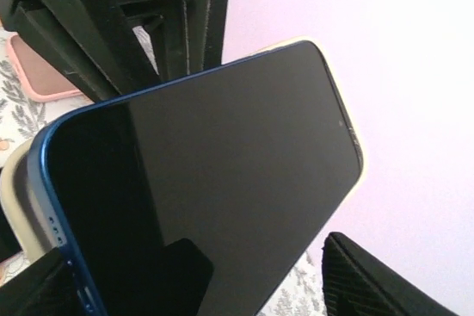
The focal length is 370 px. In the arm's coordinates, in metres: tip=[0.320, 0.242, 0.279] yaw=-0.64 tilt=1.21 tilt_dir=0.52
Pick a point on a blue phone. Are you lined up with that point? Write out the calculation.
Blue phone: pixel (215, 182)
Spot straight below the gripper: (207, 257)
Error right in the image ~ -0.001 m
Error up in the image ~ 0.020 m
Image right, in the arm's axes = (cos(yaw), sin(yaw)) = (cos(-0.64), sin(-0.64)) = (0.802, -0.597)
Image up, in the arm's axes = (-sin(yaw), cos(yaw)) = (0.597, 0.802)
Move = error right * image right + error up * image up = -0.001 * (0.802, -0.597) + 0.020 * (0.597, 0.802) = (0.011, 0.017) m
Goal = tip + move = (0.320, 0.242) + (0.011, 0.017) = (0.331, 0.259) m
Length of the move = sqrt(0.011**2 + 0.017**2) = 0.02025 m
Lined up (within 0.02 m)? 0.02025 >= 0.02, so no
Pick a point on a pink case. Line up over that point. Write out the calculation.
Pink case: pixel (43, 79)
Spot straight below the gripper: (207, 257)
Error right in the image ~ 0.012 m (measured parallel to the ground, though from here the point appears left of the landing spot)
Error up in the image ~ 0.223 m
Image right, in the arm's axes = (cos(yaw), sin(yaw)) = (cos(-0.64), sin(-0.64)) = (0.802, -0.597)
Image up, in the arm's axes = (-sin(yaw), cos(yaw)) = (0.597, 0.802)
Move = error right * image right + error up * image up = 0.012 * (0.802, -0.597) + 0.223 * (0.597, 0.802) = (0.143, 0.172) m
Goal = tip + move = (0.320, 0.242) + (0.143, 0.172) = (0.463, 0.414) m
Length of the move = sqrt(0.143**2 + 0.172**2) = 0.224 m
Lined up before the move (within 0.02 m)? 0.224 >= 0.02, so no
